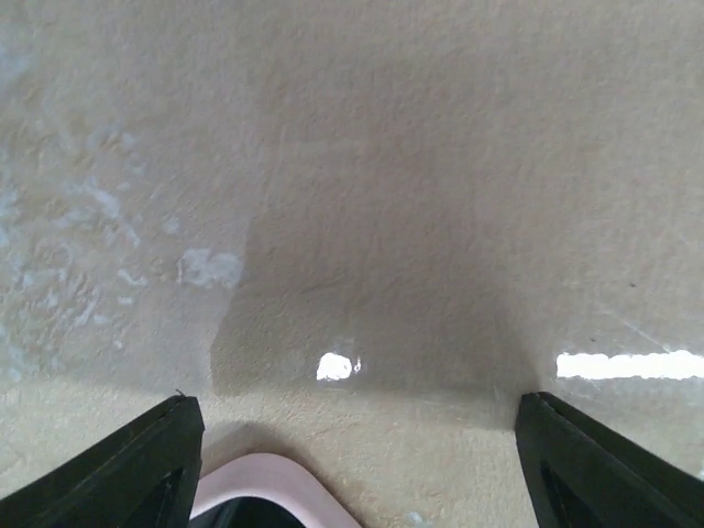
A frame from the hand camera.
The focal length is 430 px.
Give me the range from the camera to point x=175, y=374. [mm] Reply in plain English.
Close to 104 mm.
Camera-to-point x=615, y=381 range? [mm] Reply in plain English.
Around 90 mm.
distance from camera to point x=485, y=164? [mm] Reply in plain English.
Estimated at 79 mm.
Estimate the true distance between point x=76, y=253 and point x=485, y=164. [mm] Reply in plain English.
Somewhere around 90 mm.
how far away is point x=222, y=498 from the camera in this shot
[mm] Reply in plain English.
Looks like 102 mm.
